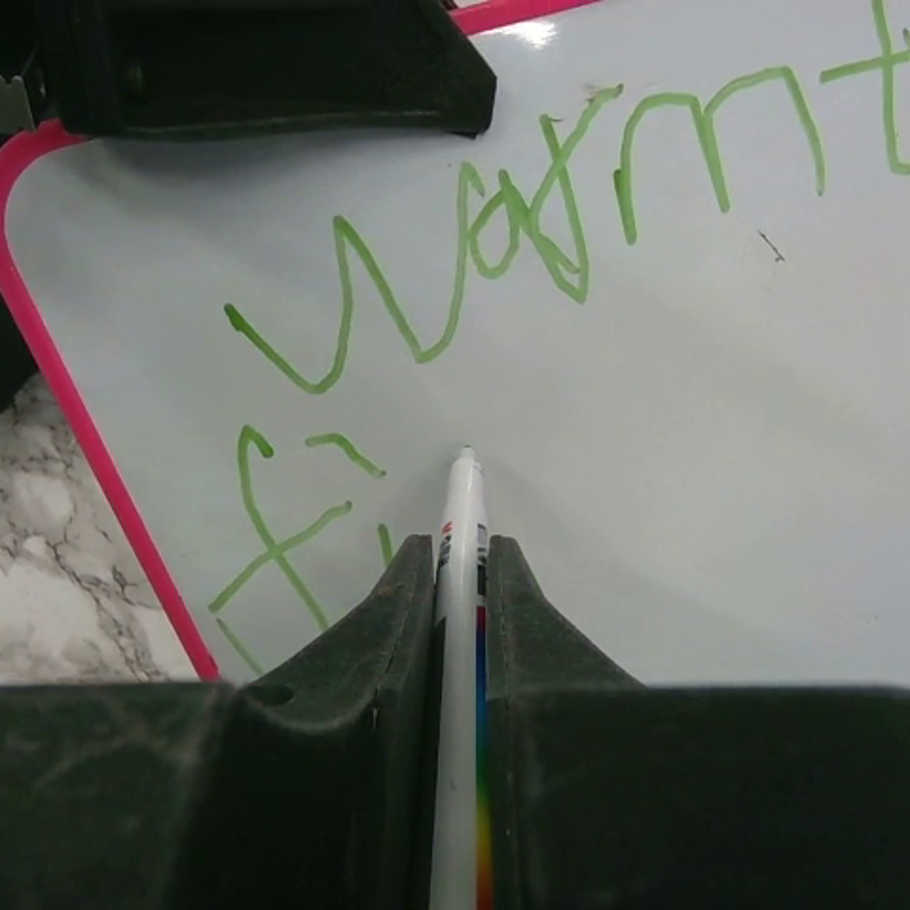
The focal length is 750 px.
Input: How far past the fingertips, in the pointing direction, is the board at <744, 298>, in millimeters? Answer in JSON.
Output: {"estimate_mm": 73}
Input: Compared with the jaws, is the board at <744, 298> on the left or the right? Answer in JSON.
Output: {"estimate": "right"}
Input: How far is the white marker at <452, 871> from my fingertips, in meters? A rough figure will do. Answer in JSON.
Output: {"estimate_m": 0.07}
